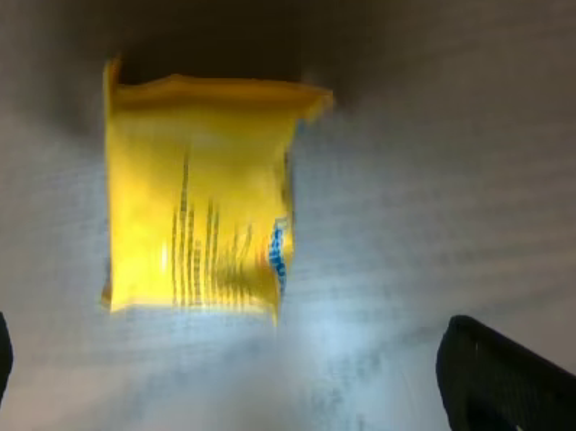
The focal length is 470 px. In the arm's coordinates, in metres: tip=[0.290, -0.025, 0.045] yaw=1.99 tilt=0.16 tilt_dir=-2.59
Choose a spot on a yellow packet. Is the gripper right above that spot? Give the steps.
Yellow packet: at (198, 132)
Where the gripper would land: (220, 269)
Error right in the image: about -0.005 m
Error up in the image: about 0.036 m
Image right, in the arm's axes = (cos(yaw), sin(yaw)) = (cos(1.99), sin(1.99)) = (-0.407, 0.913)
Image up, in the arm's axes = (-sin(yaw), cos(yaw)) = (-0.913, -0.407)
Move = error right * image right + error up * image up = -0.005 * (-0.407, 0.913) + 0.036 * (-0.913, -0.407) = (-0.031, -0.019) m
Goal = tip + move = (0.290, -0.025) + (-0.031, -0.019) = (0.259, -0.044) m
Distance to move = sqrt((-0.031)^2 + (-0.019)^2) = 0.036 m
Lined up (within 0.02 m)? 0.036 >= 0.02, so no
